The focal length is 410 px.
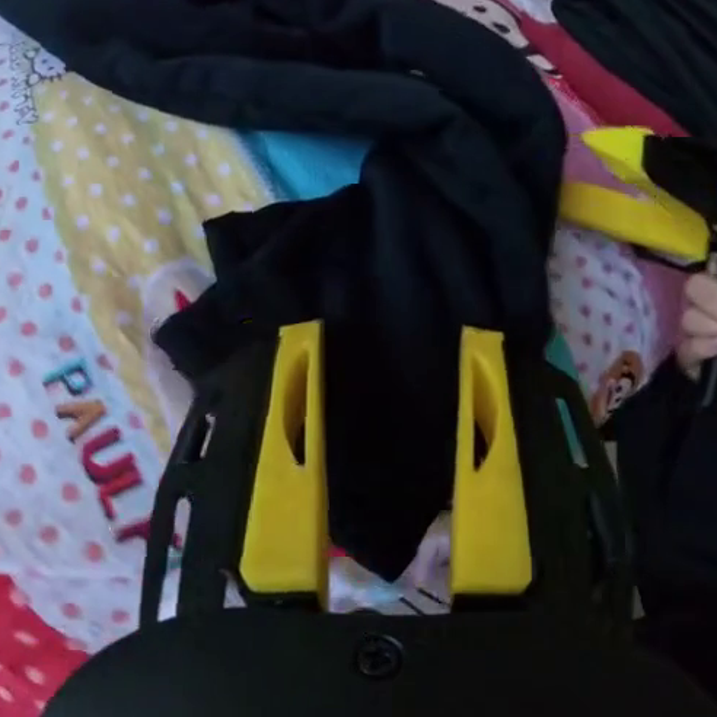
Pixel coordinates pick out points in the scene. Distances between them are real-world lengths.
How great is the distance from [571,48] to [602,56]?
3.4cm

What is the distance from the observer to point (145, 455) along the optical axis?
0.493 ft

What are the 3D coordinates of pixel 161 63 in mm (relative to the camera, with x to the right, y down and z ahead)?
(-118, -165, 185)

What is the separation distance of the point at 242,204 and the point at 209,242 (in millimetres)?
37

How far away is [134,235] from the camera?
17.7 cm

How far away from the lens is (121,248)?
173 millimetres

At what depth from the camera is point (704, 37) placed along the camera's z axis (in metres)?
0.227

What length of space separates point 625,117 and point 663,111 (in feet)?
0.140

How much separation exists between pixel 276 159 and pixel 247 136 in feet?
0.079

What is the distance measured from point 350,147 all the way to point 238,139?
0.063 m

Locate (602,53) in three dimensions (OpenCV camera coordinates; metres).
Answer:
(0.246, -0.315, 0.304)

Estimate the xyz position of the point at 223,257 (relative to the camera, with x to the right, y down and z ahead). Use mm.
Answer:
(-58, -42, 169)

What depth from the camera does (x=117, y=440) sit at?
0.149m

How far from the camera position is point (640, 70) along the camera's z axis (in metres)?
0.285

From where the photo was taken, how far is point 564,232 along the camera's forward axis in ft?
0.788

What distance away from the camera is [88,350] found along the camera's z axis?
15.6 centimetres

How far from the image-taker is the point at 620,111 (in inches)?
12.12

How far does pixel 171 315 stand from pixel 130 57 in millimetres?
173
